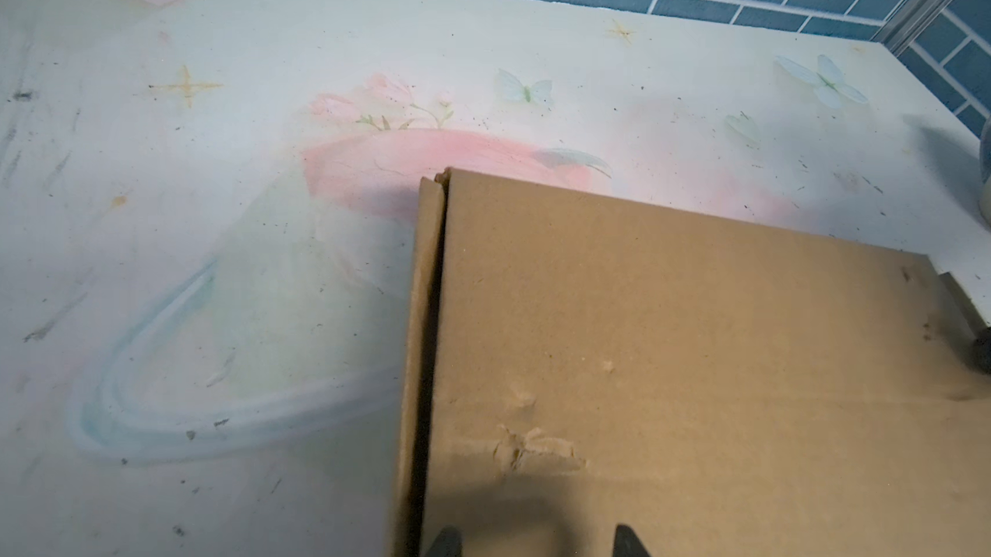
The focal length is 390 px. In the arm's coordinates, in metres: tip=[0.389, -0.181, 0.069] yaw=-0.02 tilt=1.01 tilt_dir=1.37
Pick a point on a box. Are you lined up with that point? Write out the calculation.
Box: at (709, 381)
Where the gripper would land if lowered straight down: (506, 548)
Gap right in the picture ≈ 0.075 m
Gap up in the picture ≈ 0.052 m
Picture right, in the arm's axes = (cos(yaw), sin(yaw)) = (cos(-0.02), sin(-0.02)) = (1.000, -0.020)
Picture up, in the arm's axes = (-sin(yaw), cos(yaw)) = (0.020, 1.000)
Move = gap right × picture right + gap up × picture up = 0.075 × (1.000, -0.020) + 0.052 × (0.020, 1.000) = (0.076, 0.050) m
Target = tip + move = (0.389, -0.181) + (0.076, 0.050) = (0.465, -0.131) m
Distance to move = √(0.076² + 0.050²) = 0.091 m
Lined up (within 0.02 m)? 0.091 ≥ 0.02, so no
